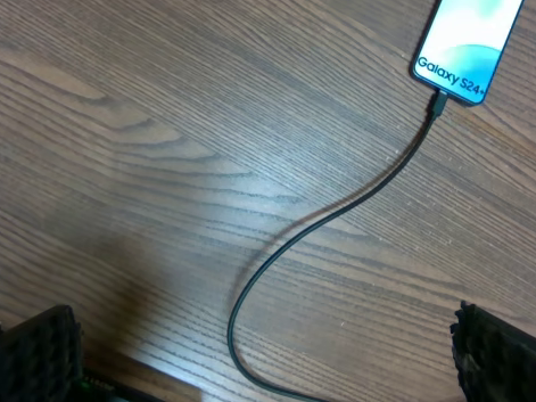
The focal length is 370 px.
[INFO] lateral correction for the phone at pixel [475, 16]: Right
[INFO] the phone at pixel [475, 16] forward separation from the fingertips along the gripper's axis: 30 centimeters
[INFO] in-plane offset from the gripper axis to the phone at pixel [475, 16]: Right 20 centimeters; up 7 centimeters
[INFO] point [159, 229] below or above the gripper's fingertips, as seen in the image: Above
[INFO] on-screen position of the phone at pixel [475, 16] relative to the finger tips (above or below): Above
